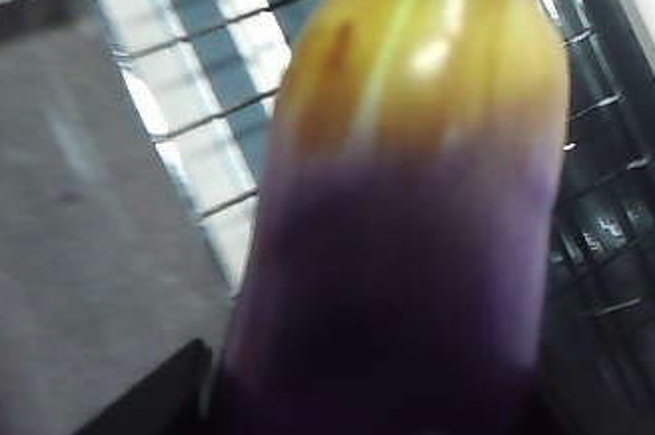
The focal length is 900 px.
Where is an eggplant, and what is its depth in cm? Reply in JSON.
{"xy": [376, 374], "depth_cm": 9.5}
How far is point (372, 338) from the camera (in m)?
0.10
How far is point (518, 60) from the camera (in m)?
0.10
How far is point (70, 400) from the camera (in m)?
0.28
